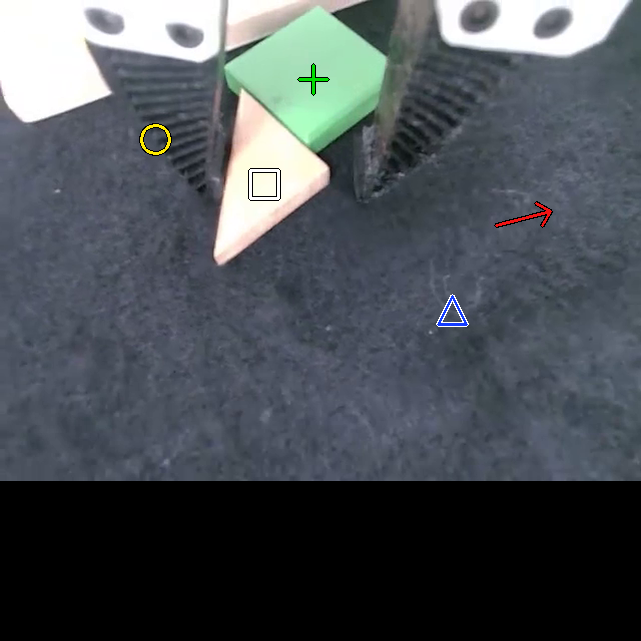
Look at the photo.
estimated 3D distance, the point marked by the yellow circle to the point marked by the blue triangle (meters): 0.078
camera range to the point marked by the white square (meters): 0.118
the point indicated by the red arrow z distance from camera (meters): 0.119
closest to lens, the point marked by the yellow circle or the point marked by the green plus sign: point marked by the yellow circle
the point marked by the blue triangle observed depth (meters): 0.109
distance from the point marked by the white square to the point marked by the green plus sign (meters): 0.035
